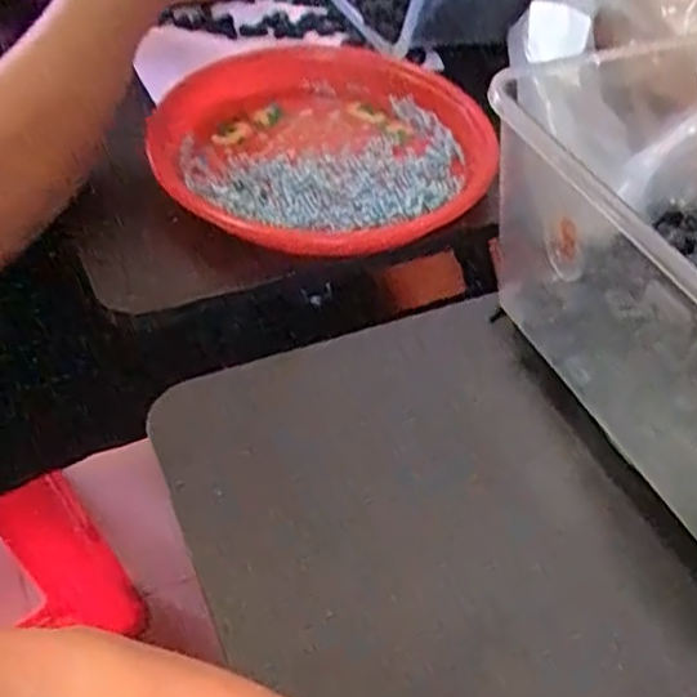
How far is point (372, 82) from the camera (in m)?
0.561
